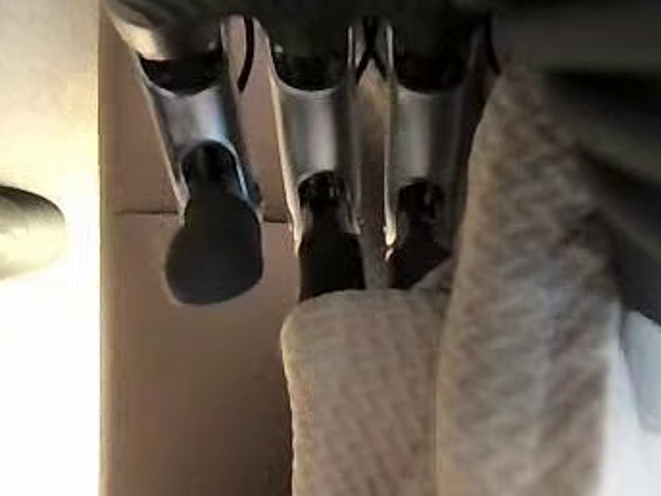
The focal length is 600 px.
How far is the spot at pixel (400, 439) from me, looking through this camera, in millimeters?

84 millimeters

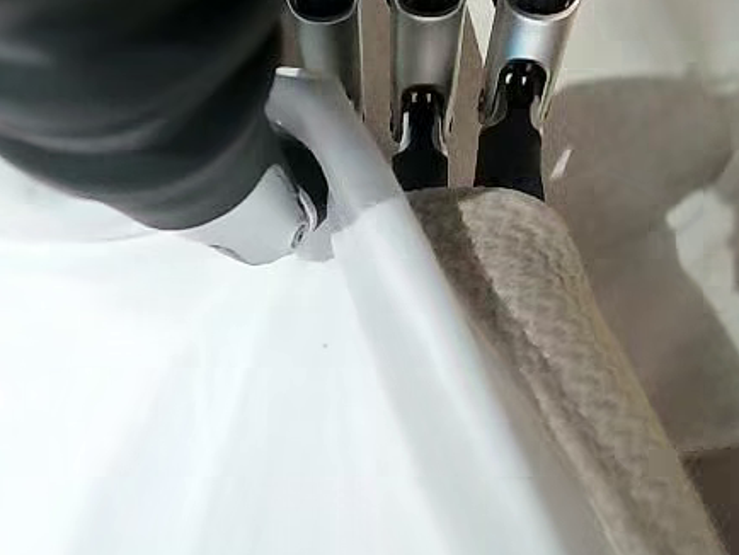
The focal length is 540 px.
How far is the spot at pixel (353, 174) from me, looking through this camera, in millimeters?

85 millimeters

